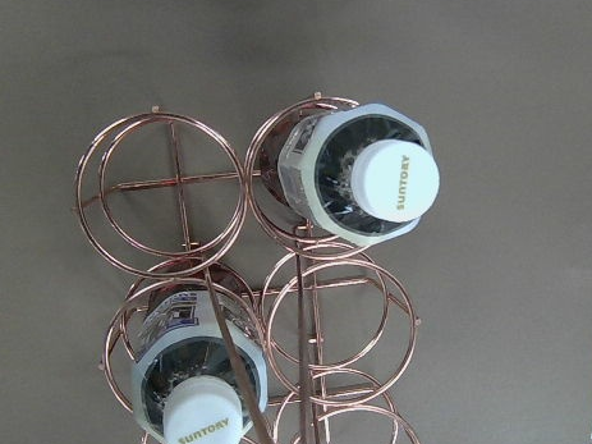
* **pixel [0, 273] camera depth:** 16.5 in
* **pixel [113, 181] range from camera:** 16.5 in
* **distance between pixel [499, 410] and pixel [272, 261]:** 8.9 in
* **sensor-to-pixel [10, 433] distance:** 17.2 in
